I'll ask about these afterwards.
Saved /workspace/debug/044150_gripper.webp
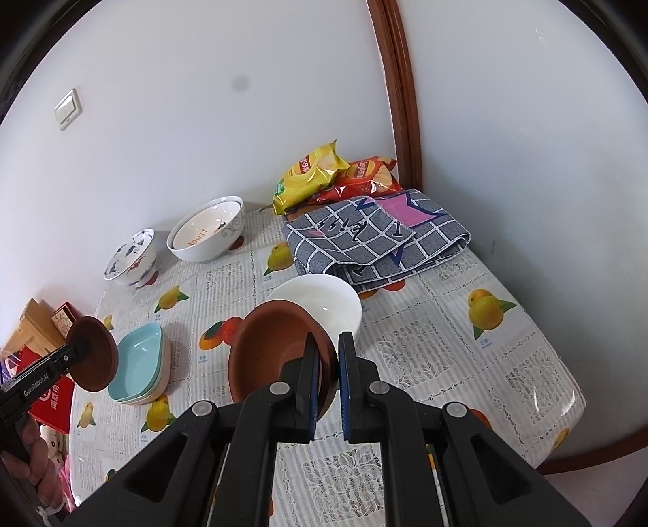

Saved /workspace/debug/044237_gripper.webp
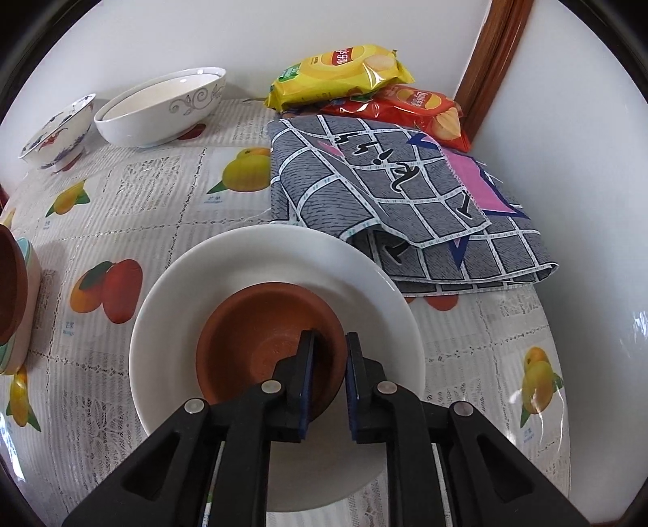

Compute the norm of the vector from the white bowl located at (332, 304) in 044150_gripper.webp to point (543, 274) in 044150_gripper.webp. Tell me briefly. I get 15.1 inches.
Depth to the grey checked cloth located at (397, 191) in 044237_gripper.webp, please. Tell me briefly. The depth is 7.6 inches.
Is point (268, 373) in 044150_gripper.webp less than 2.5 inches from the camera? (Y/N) N
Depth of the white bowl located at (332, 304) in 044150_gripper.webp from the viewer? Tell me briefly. It's about 12.0 inches away.
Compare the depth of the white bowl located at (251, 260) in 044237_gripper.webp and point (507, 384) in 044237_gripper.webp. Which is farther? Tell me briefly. The farther one is point (507, 384) in 044237_gripper.webp.
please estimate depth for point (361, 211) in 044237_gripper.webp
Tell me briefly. It's roughly 4.8 inches from the lens.
